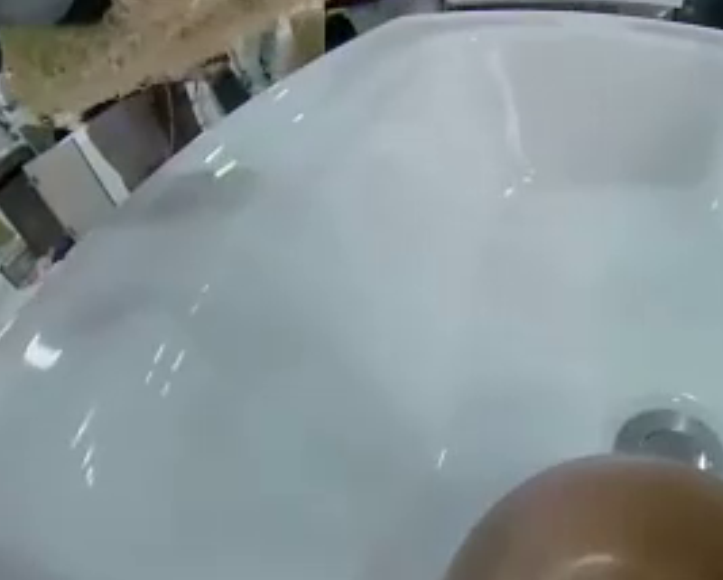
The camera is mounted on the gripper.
camera range to the spot at pixel (648,470) (millimetres) = 96
camera range to the spot at pixel (708,500) (millimetres) = 86
camera range to the spot at pixel (718,63) (millimetres) = 216
camera range to the spot at pixel (656,578) (millimetres) = 90
camera range to the spot at pixel (637,96) (millimetres) = 259
camera range to the spot at pixel (626,548) (millimetres) = 97
